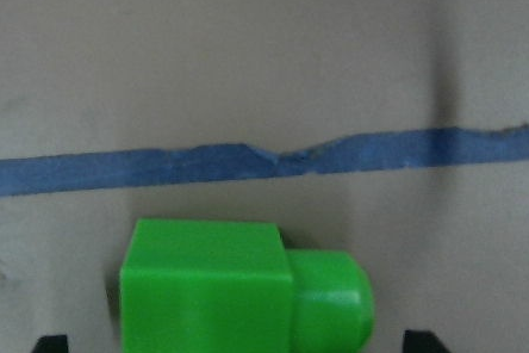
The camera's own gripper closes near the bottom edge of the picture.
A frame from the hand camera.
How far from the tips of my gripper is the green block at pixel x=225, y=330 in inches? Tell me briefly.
Close to 1.7 inches.

